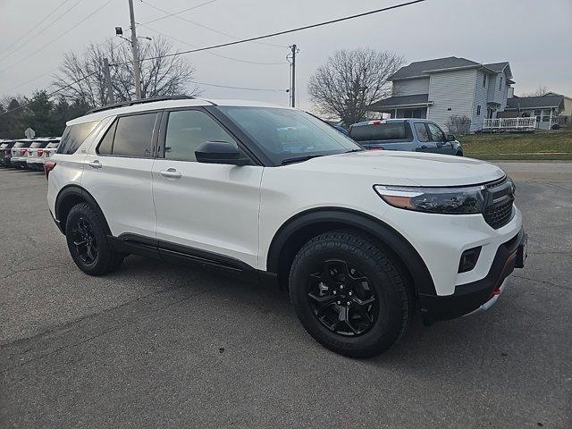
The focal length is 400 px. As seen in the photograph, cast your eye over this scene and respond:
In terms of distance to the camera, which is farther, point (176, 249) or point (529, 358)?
point (176, 249)

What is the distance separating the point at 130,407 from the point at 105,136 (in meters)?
2.76

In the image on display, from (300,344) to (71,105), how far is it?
4572 centimetres

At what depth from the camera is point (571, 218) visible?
21.2 ft

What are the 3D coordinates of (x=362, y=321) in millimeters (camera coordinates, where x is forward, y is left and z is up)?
(2602, -498, -697)

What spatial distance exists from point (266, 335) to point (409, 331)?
1.07m

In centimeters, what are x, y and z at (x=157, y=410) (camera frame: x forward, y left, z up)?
(221, 71, -109)

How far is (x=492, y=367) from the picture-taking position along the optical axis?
8.28 feet

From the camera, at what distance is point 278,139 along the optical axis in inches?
124

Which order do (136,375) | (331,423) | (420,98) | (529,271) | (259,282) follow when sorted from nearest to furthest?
1. (331,423)
2. (136,375)
3. (259,282)
4. (529,271)
5. (420,98)

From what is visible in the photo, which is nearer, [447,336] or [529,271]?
[447,336]

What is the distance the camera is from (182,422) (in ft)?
6.97

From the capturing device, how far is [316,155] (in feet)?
10.3

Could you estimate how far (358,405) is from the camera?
2.23 metres

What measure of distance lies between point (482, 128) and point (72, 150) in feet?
123

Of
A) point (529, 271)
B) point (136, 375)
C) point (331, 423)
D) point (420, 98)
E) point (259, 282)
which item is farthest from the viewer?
point (420, 98)

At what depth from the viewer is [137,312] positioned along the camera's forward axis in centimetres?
339

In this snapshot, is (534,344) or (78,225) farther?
(78,225)

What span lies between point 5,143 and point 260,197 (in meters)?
23.2

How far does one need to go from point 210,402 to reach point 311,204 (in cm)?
132

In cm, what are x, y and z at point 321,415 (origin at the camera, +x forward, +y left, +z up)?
(216, -19, -109)

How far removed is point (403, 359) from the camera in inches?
104

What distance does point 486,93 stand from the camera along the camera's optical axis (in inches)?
1411
